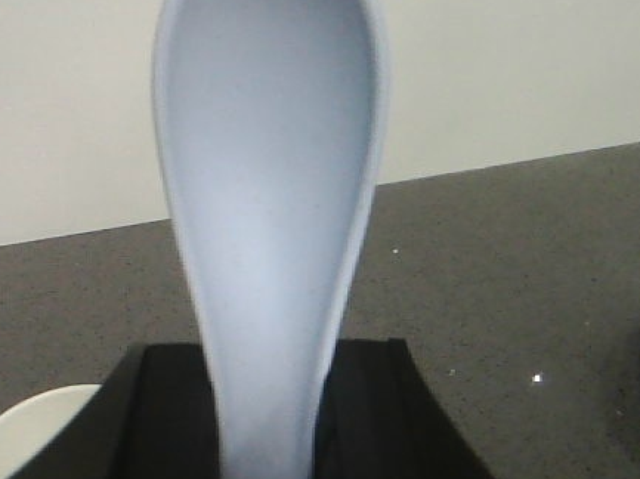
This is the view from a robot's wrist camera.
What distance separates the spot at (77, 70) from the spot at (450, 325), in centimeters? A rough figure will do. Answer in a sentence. The direct distance between the spot at (77, 70) and the spot at (450, 325) works out to 38 cm.
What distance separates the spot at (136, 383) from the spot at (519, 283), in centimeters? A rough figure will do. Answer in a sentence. The direct distance between the spot at (136, 383) and the spot at (519, 283) works out to 57 cm.
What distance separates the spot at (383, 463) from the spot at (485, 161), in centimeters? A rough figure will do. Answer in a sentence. The direct distance between the spot at (383, 463) and the spot at (485, 161) works out to 73 cm.
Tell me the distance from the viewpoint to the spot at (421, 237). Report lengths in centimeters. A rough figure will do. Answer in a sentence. The spot at (421, 237) sits 69 cm from the camera.
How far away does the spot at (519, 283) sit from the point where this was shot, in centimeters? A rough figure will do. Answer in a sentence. The camera is separated from the spot at (519, 283) by 63 cm.
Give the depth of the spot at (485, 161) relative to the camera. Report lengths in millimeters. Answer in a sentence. The distance between the lens and the spot at (485, 161) is 793 mm.
